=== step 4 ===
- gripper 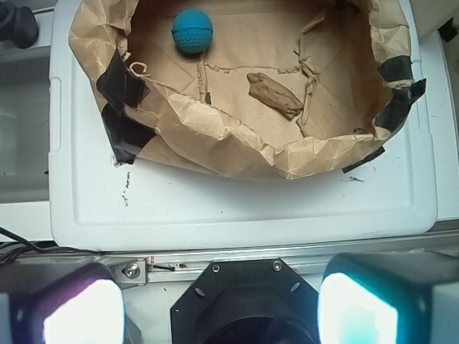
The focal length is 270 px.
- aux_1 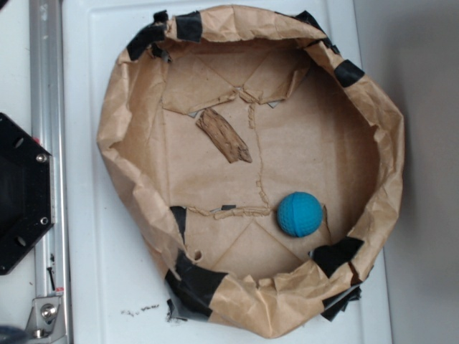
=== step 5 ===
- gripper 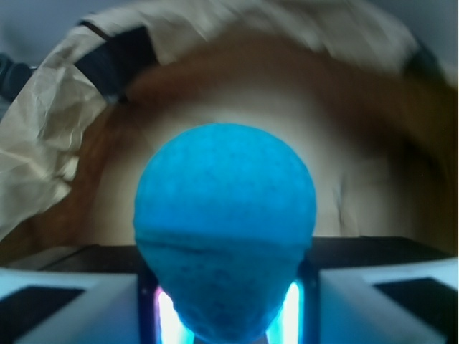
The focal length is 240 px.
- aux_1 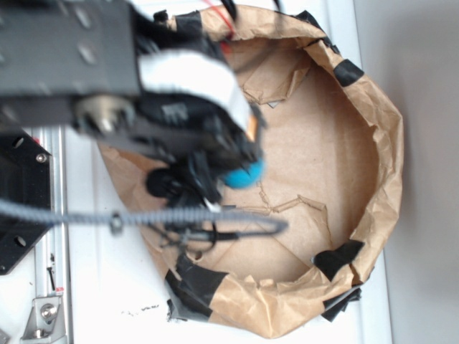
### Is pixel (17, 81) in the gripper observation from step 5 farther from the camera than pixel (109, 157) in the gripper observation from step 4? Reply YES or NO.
NO

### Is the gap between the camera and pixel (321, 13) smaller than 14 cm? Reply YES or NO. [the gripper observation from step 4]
NO

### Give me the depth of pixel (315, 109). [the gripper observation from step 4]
29.6 cm

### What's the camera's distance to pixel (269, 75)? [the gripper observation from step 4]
29.9 cm

